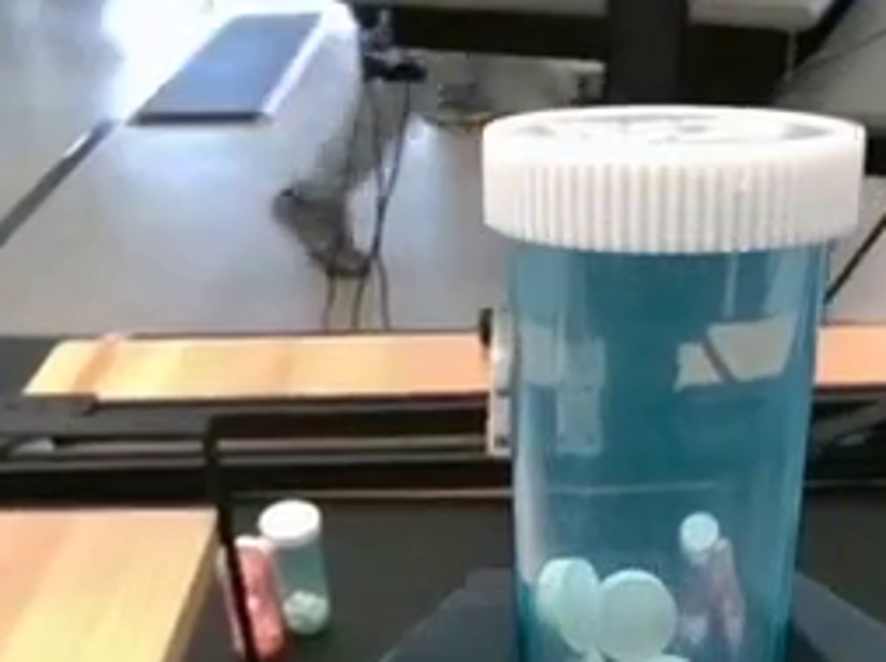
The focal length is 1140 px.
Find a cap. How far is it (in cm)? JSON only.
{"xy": [611, 176], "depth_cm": 7.3}
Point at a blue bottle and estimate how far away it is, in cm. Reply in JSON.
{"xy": [674, 208], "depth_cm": 7.2}
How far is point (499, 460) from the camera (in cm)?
62.7
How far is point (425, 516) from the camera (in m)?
0.611
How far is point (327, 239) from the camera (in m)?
2.916
